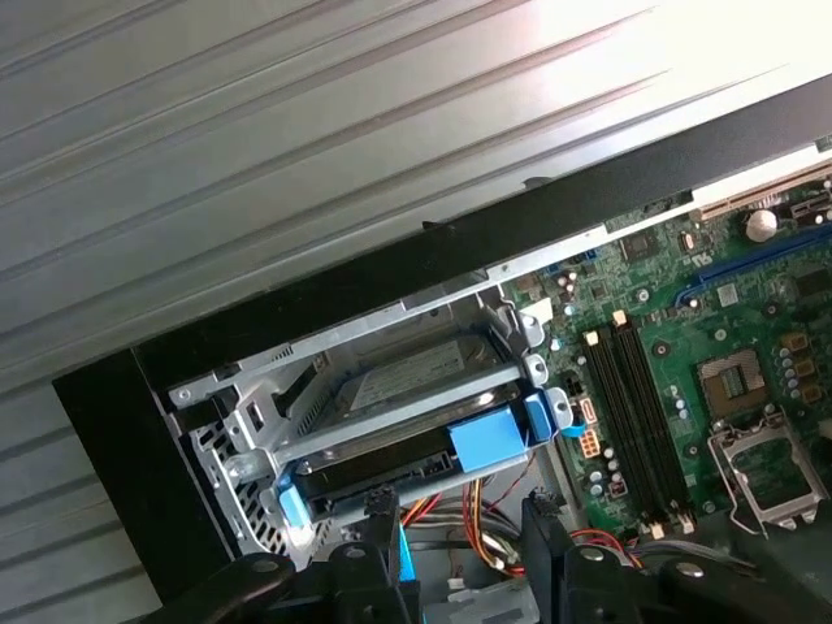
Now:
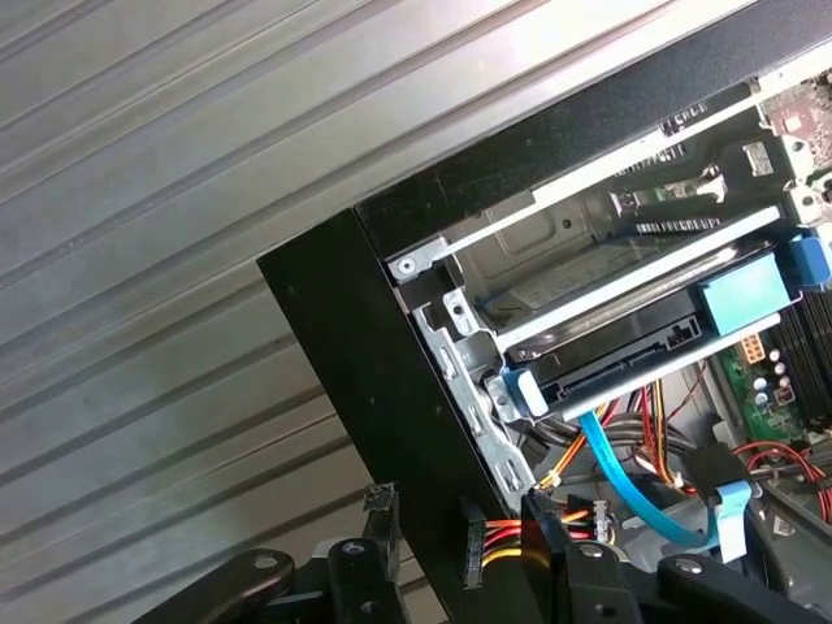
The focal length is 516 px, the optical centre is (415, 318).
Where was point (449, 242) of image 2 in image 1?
[221, 378]
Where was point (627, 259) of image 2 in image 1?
[441, 372]
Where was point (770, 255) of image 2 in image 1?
[507, 410]
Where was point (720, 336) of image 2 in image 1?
[465, 472]
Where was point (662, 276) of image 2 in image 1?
[424, 414]
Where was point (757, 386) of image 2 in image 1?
[593, 478]
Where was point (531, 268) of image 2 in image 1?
[398, 349]
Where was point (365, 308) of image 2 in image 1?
[141, 430]
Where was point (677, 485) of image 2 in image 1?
[499, 567]
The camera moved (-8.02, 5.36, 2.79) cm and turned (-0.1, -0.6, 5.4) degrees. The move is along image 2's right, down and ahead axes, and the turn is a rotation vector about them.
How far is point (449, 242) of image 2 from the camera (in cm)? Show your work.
In image 1: (221, 378)
Lens distortion: small
Corrected for the turn = (221, 378) rotated by (0.1, 0.6, -5.4) degrees = (234, 395)
Parallax in x = 234 - 449 = -215 px
Pixels from centre = 234 - 415 = -181 px
Depth = (focal length · move right - pixels from centre · move ahead) / parallax = (516 · (-8.02) - (-181) · 2.79) / (-215) = (-4138.32 - (-504.99)) / (-215) = -3633.33 / (-215) = 16.9 cm
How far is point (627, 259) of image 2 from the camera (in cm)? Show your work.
In image 1: (441, 372)
Lens distortion: small
Corrected for the turn = (441, 372) rotated by (0.1, 0.6, -5.4) degrees = (451, 368)
Parallax in x = 451 - 627 = -176 px
Pixels from centre = 451 - 415 = 36 px
Depth = (focal length · move right - pixels from centre · move ahead) / parallax = (516 · (-8.02) - 36 · 2.79) / (-176) = (-4138.32 - 100.44) / (-176) = -4238.76 / (-176) = 24.1 cm
